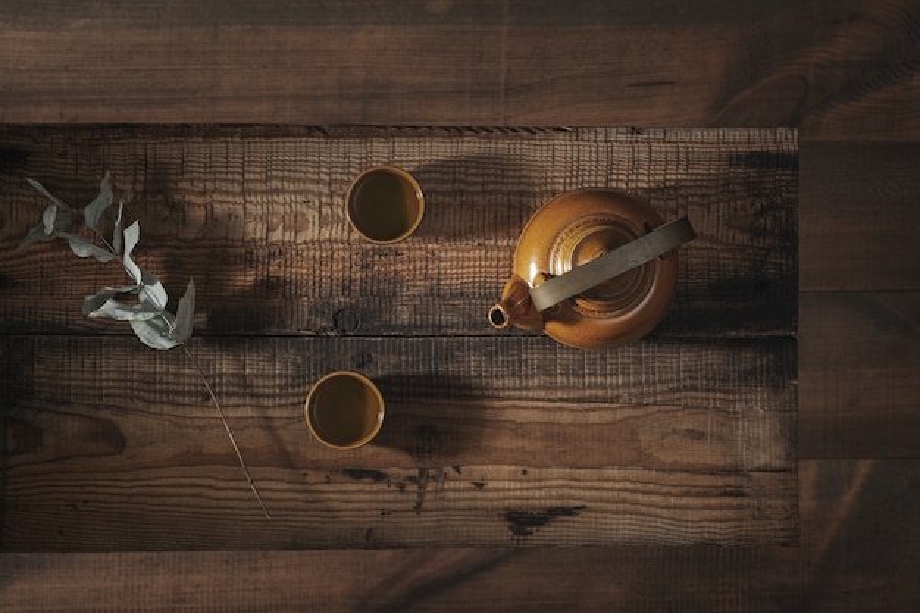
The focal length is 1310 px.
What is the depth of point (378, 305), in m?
1.180
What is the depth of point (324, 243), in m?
1.180
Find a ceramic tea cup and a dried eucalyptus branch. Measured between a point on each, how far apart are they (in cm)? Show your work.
Ceramic tea cup: pixel (344, 410), depth ~ 117.0 cm
Dried eucalyptus branch: pixel (141, 287), depth ~ 113.7 cm
Offset across the image ~ 20.6 cm
Depth offset = 117.0 - 113.7 = 3.3 cm
Straight-line distance = sqrt(offset across the image**2 + depth offset**2) = sqrt(20.6**2 + 3.3**2) = 20.9 cm
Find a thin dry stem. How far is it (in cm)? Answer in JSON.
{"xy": [228, 431], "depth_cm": 117.7}
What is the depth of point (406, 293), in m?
1.180
